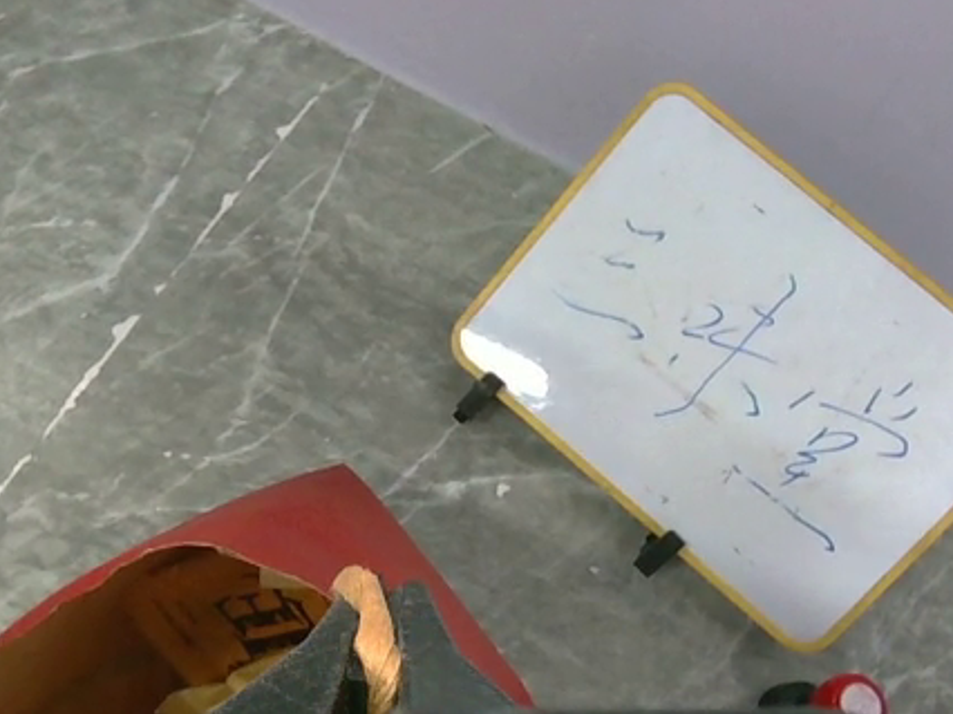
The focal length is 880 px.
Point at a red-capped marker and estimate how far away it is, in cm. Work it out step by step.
Position in the image: (866, 694)
Opposite edges: (822, 685), (886, 704)
Size in the image = sqrt((886 - 822)**2 + (704 - 685)**2) = 67 px
Actual size ~ 3.5 cm
Depth = focal length * actual size / size in the image = 880 * 3.5 / 67 = 46.0 cm
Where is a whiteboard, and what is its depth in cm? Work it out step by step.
Position in the image: (712, 339)
Opposite edges: (559, 199), (940, 532)
Size in the image = sqrt((940 - 559)**2 + (532 - 199)**2) = 506 px
Actual size ~ 29.9 cm
Depth = focal length * actual size / size in the image = 880 * 29.9 / 506 = 52.0 cm
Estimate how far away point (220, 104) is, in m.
0.631
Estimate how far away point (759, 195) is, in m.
0.512
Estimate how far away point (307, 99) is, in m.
0.644
